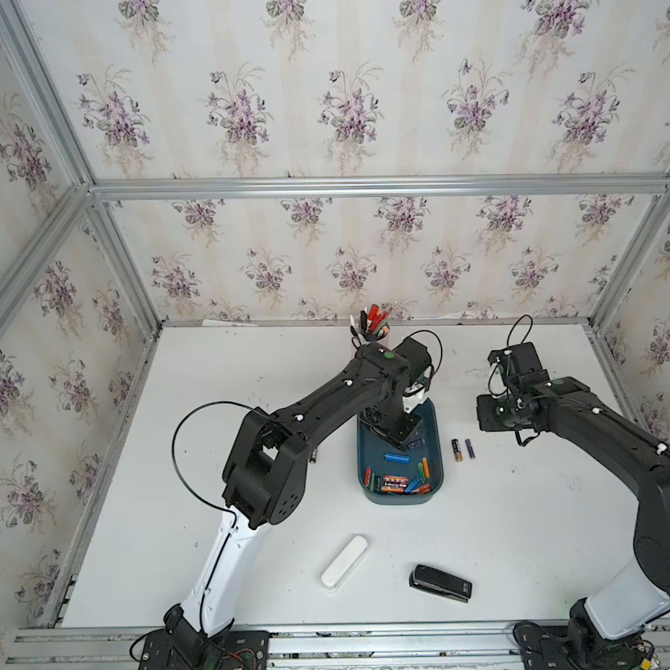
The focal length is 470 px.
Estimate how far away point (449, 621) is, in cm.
78.7
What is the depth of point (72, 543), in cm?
90.9
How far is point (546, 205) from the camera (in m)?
1.029
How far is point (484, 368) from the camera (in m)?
1.138
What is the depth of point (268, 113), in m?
0.885
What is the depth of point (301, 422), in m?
0.585
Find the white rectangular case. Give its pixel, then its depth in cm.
(353, 551), 82.7 cm
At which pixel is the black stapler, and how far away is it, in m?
(423, 577), 0.797 m
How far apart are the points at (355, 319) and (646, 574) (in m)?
0.731
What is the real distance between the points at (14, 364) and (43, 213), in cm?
28.4
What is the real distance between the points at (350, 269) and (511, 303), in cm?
43.9
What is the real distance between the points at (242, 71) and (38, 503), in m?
0.849
